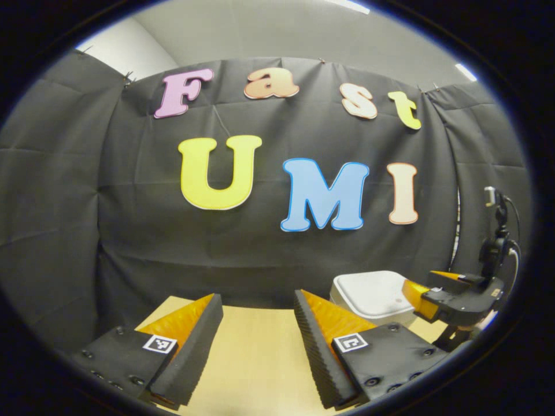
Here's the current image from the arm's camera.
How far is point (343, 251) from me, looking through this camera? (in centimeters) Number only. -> 77.7
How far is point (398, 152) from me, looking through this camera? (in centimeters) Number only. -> 80.2
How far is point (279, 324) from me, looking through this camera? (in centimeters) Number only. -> 59.9
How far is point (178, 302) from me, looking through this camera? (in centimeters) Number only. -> 65.5
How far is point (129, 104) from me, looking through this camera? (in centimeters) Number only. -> 66.5
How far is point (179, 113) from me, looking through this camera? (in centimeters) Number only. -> 70.7
